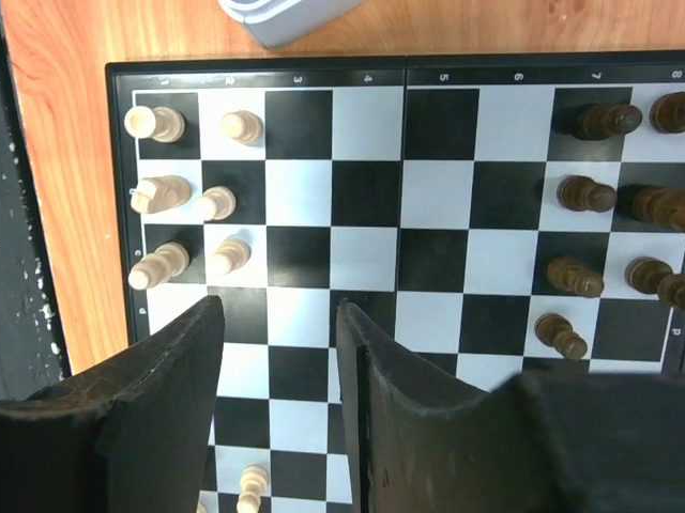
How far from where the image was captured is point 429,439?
50 millimetres

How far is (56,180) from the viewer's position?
23.6cm

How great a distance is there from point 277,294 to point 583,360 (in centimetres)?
15.4

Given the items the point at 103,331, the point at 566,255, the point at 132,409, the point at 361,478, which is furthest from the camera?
the point at 103,331

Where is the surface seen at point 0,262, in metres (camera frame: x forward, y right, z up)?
(0.248, -0.200, -0.003)

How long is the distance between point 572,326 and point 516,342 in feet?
0.08

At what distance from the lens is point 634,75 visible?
0.677ft

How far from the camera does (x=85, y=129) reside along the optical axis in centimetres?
23.0

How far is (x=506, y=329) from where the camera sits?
0.766ft

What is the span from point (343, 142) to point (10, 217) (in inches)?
7.59

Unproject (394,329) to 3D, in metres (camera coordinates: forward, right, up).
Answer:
(0.234, 0.025, -0.037)

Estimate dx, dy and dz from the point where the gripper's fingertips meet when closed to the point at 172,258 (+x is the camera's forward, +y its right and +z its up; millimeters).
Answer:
(68, -61, 16)

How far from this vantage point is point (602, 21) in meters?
0.22

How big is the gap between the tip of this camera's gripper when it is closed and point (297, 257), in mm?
80

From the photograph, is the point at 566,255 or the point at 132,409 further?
the point at 566,255

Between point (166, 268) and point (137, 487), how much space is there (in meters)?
0.15

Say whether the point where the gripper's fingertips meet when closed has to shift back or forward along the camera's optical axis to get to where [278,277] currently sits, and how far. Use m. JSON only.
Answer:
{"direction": "forward", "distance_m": 0.081}

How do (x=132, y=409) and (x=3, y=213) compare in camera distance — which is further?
(x=3, y=213)

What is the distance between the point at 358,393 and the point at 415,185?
14.6 cm

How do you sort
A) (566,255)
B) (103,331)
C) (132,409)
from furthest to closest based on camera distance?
(103,331)
(566,255)
(132,409)

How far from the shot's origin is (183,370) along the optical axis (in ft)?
0.31

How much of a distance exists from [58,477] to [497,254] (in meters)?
0.20

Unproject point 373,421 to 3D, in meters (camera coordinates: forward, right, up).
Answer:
(0.074, 0.005, -0.026)

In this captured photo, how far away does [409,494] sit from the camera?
0.199ft

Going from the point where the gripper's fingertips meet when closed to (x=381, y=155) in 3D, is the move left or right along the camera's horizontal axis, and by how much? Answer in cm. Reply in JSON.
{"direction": "right", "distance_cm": 3.9}

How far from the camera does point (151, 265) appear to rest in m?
0.19
